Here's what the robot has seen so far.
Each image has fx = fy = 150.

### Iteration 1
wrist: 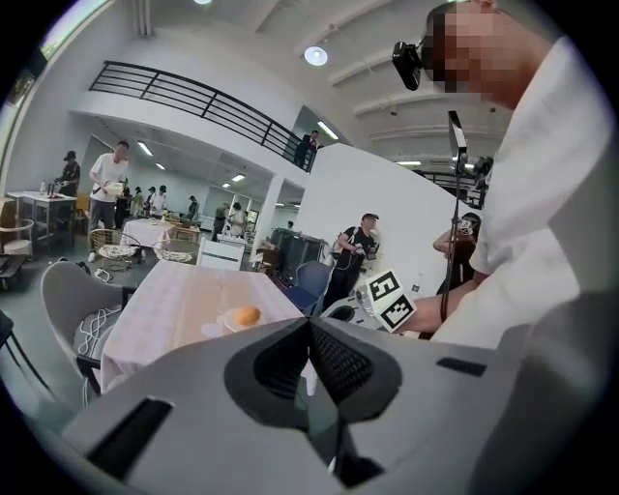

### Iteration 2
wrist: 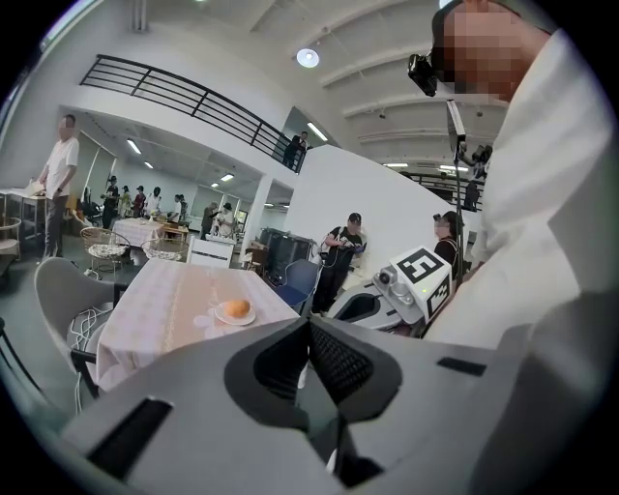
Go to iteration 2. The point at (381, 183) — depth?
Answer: around 8.3 ft
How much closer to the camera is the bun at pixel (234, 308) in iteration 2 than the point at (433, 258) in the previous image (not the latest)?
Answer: 4.4 ft
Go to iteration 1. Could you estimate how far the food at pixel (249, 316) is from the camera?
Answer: around 1.5 ft
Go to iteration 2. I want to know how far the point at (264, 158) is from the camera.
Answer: around 10.7 ft
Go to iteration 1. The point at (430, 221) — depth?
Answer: around 6.2 ft
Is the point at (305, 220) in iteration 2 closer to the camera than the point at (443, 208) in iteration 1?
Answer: no
